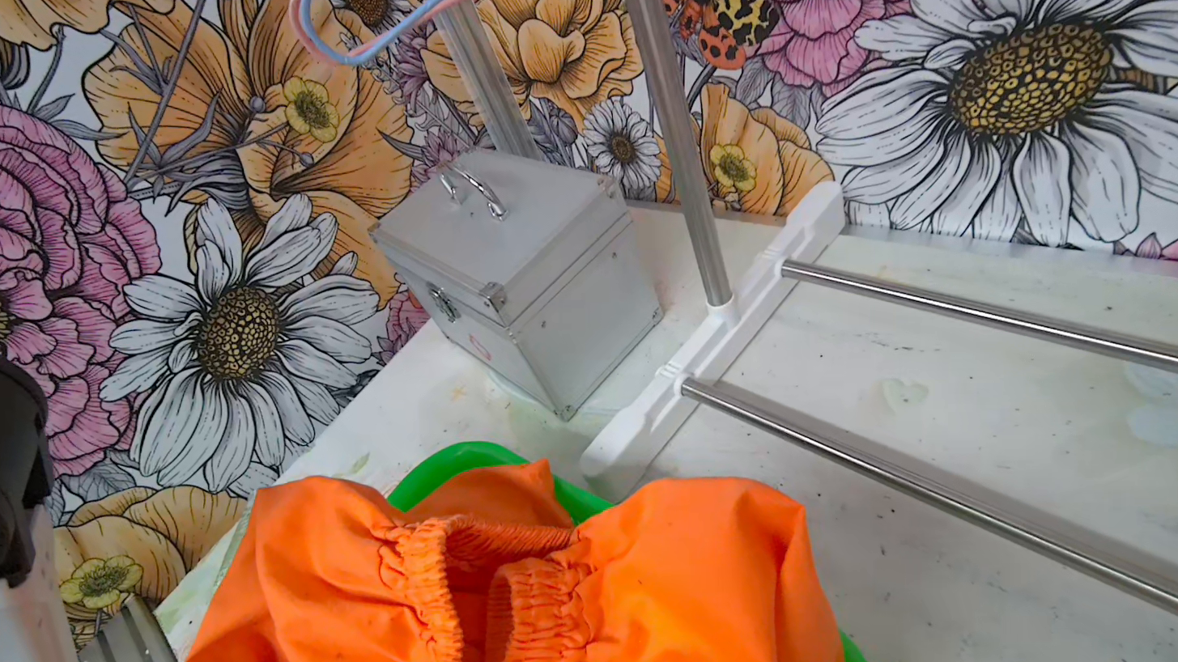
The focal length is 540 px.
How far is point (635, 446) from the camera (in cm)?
46.7
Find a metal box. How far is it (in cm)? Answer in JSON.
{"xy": [532, 283], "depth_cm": 45.8}
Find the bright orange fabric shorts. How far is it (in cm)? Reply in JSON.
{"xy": [623, 651], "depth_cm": 26.3}
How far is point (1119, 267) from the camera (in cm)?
46.6
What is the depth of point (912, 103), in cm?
48.7
